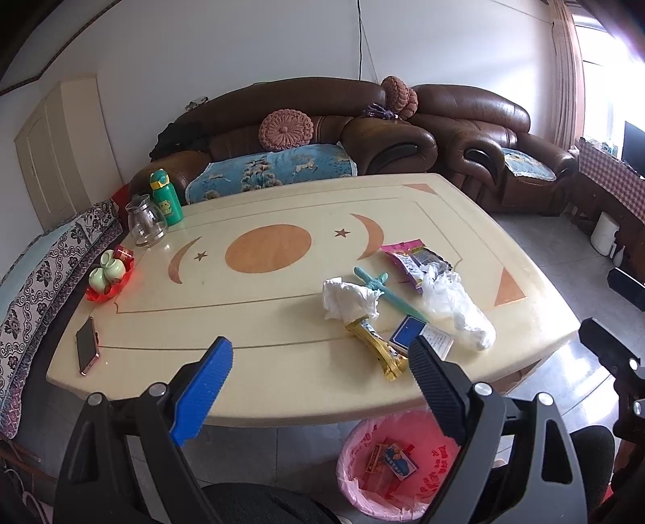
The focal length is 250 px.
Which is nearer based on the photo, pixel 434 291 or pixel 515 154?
pixel 434 291

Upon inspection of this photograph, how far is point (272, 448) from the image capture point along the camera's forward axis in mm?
609

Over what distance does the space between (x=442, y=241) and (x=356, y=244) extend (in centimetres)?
20.6

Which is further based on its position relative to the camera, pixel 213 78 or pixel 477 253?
pixel 213 78

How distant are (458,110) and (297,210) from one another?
1.78m

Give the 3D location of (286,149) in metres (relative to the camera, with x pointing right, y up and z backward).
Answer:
(-0.215, 0.782, -1.435)

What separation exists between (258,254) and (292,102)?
1.43 meters

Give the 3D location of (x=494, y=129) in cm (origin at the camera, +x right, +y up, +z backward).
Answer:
(146.8, 119.9, -143.9)

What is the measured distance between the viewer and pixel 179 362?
35.2cm

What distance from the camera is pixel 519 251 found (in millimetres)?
471

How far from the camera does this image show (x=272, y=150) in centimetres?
144.2

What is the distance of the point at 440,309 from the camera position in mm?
357

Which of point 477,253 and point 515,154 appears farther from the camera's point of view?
point 515,154

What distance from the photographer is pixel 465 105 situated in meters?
1.41

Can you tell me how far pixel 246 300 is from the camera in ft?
1.48

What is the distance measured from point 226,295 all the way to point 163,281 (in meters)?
0.21

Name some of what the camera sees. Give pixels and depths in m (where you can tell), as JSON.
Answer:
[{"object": "crumpled white tissue", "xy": [349, 298], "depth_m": 0.371}, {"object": "blue-and-white box", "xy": [438, 340], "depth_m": 0.318}, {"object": "glass jar", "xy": [145, 222]}, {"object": "cream table", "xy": [250, 323], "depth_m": 0.409}, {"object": "clear plastic bag", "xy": [458, 308]}, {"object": "teal toy sword", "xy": [383, 288]}]

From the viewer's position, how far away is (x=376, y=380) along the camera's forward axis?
1.020 feet
